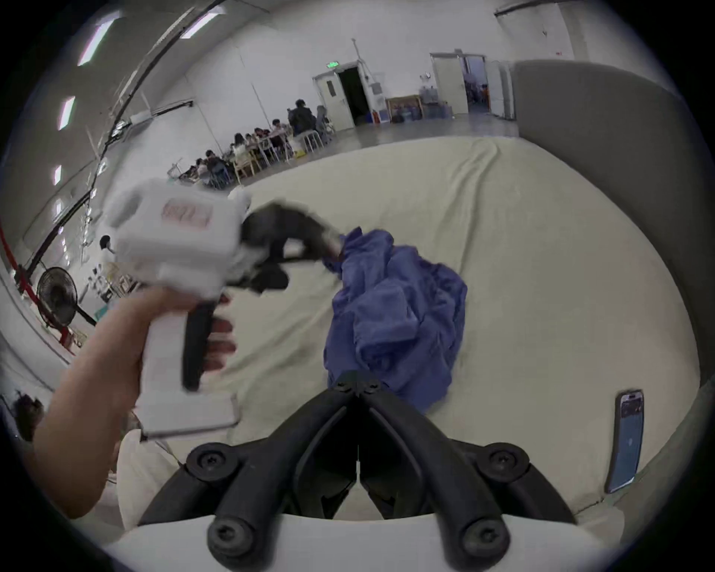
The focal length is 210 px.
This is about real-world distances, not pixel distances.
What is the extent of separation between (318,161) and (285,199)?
0.516 meters

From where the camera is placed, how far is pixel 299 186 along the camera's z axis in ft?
2.842

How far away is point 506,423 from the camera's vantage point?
17.3cm

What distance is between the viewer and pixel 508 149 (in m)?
0.661

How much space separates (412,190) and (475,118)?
6.279 metres

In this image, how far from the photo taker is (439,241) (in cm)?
38.6

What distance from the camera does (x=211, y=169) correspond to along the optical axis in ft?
13.890

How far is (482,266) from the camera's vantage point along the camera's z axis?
1.055ft

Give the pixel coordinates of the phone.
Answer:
(627, 437)

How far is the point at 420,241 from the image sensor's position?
0.399 metres

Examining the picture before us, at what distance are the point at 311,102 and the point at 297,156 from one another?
2.819 m

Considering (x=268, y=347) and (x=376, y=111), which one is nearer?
(x=268, y=347)

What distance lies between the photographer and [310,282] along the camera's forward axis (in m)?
0.411

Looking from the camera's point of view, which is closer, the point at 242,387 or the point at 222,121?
the point at 242,387

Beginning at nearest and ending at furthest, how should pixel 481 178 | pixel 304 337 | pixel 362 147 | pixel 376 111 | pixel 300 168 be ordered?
pixel 304 337 → pixel 481 178 → pixel 300 168 → pixel 362 147 → pixel 376 111

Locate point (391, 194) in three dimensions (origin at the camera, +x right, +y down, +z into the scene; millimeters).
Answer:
(96, -259, 558)

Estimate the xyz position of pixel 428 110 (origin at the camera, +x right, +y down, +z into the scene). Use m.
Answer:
(1.933, -4.766, 4.235)

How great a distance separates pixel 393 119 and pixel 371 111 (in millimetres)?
849

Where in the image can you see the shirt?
(398, 321)

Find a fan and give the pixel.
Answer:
(58, 296)
